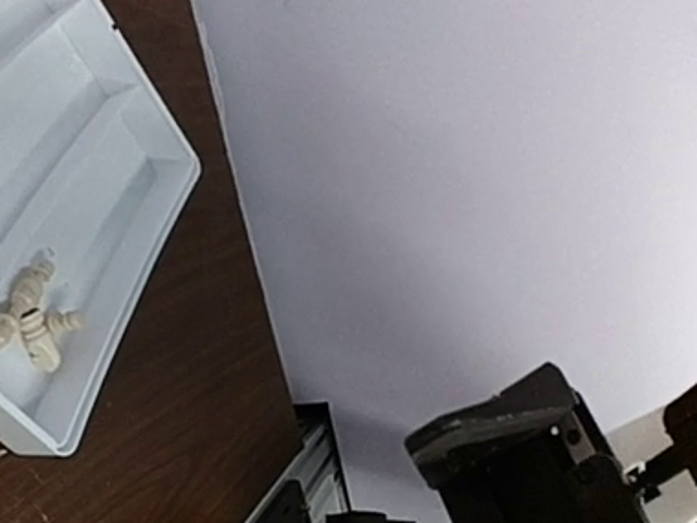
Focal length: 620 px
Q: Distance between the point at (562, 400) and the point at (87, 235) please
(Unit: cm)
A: 32.9
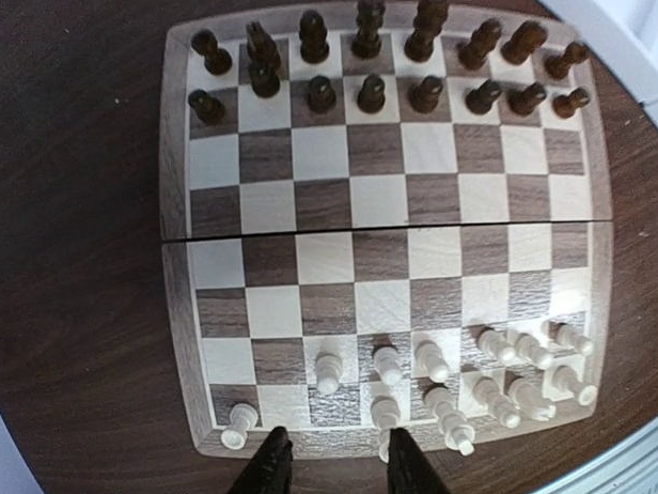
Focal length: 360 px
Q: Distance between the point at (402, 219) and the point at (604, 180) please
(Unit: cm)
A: 14.5
